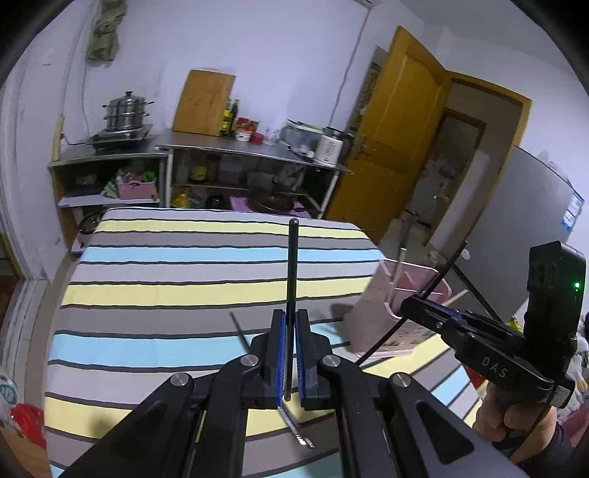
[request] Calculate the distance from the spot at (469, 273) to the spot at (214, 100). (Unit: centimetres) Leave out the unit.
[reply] 179.2
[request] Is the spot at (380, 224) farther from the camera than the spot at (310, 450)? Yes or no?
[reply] Yes.
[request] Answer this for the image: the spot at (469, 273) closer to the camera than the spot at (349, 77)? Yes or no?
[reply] Yes.
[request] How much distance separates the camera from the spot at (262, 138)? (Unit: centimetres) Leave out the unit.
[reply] 135.0
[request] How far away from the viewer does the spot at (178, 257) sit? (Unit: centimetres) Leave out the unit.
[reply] 39.6
